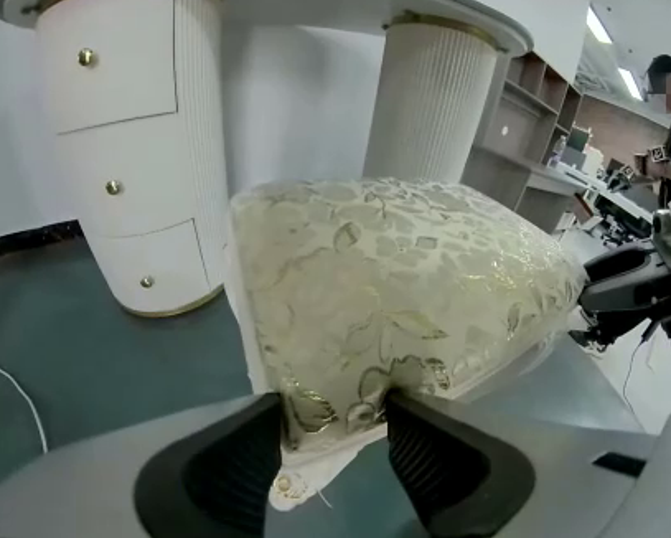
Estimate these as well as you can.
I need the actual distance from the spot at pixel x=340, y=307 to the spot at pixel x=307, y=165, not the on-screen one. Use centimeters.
About 102.8 cm
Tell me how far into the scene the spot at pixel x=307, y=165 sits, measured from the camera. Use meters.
About 1.018 m
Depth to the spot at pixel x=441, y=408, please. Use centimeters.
About 7.2 cm
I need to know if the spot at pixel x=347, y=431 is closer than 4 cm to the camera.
Nope
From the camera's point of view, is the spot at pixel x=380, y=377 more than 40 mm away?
Yep
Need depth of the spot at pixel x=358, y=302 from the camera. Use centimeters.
About 10.8 cm
